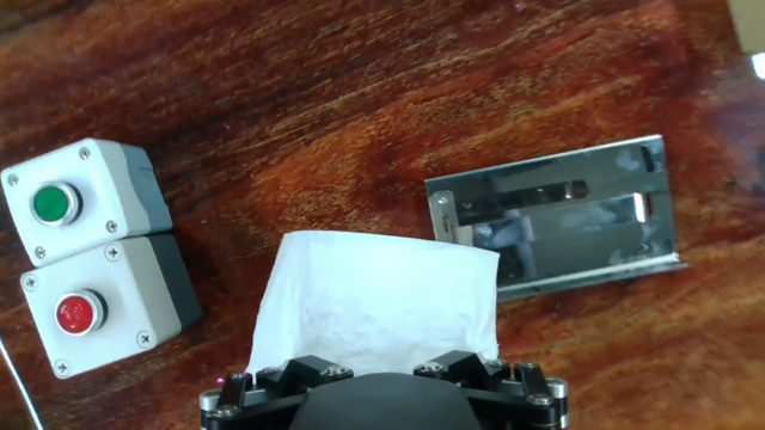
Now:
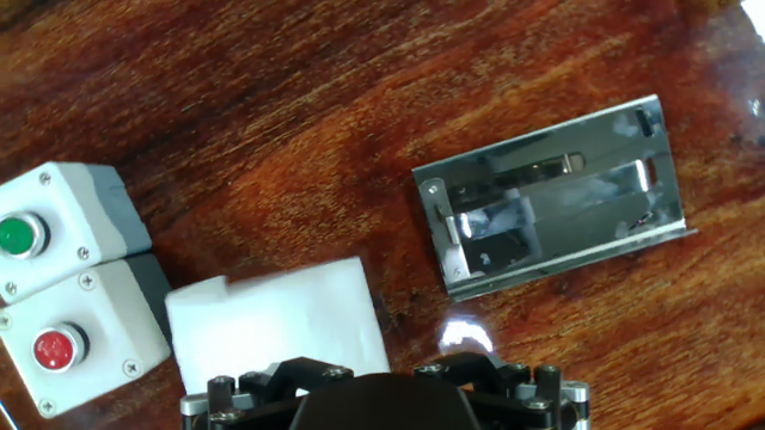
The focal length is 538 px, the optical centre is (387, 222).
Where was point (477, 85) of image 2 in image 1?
[493, 108]
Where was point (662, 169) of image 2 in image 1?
[659, 204]
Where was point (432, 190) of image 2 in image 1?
[441, 201]
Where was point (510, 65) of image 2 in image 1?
[526, 93]
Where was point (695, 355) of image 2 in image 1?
[676, 383]
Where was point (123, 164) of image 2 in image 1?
[154, 147]
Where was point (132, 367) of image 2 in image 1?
[145, 338]
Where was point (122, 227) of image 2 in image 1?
[148, 206]
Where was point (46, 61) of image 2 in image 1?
[92, 45]
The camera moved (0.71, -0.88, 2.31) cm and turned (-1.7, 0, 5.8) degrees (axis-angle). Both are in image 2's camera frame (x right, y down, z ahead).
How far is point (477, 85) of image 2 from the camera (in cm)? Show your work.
Same point in image 1: (493, 108)
Lens distortion: small
Corrected for the turn = (493, 108) rotated by (1.7, 0, -5.8) degrees = (481, 81)
Disparity in x = 481 - 477 = 4 px, too small to triangulate
Depth: about 39.2 cm
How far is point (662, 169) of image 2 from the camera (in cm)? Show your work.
Same point in image 1: (659, 204)
Lens distortion: small
Corrected for the turn = (659, 204) rotated by (1.7, 0, -5.8) degrees = (656, 161)
Disparity in y = 161 - 169 = -8 px, too small to triangulate
Depth: about 38.6 cm
